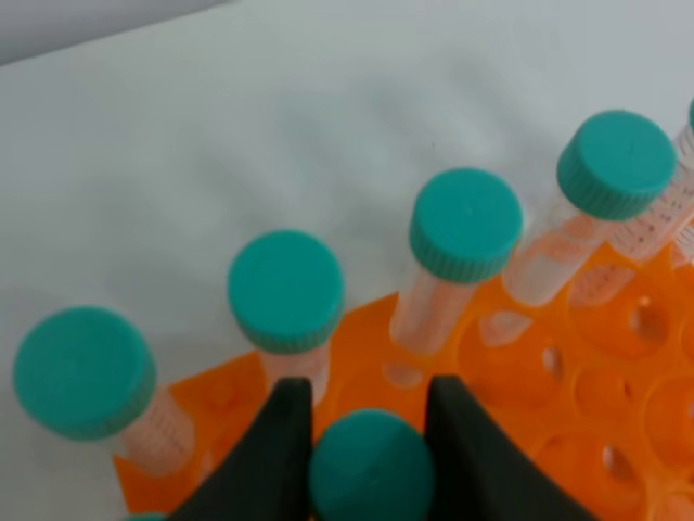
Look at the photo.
<question>Suppose the teal-green screw cap at x=466, y=225 and the test tube at x=285, y=277 swapped spots. In the image, which side of the teal-green screw cap at x=466, y=225 would the test tube at x=285, y=277 then be on: left or right?</question>
<answer>right</answer>
<question>Panning which way, left or right, would be a mistake if you want the teal cap at x=85, y=373 centred in the shot?</question>
<answer>right</answer>
<question>Suppose the wrist-camera picture is spun 180 degrees. Of the test tube at x=285, y=277 or the teal cap at x=85, y=373, which ends up closer to the image's bottom?</question>
<answer>the test tube</answer>
<question>After a horizontal flip of the picture, would the teal cap at x=85, y=373 sit further to the right or left than the test tube at x=285, y=277?</question>
<answer>right</answer>
<question>Which of the teal-green screw cap at x=466, y=225 or the teal cap at x=85, y=373 leaves more empty space between itself and the bottom of the image?</question>
<answer>the teal-green screw cap</answer>
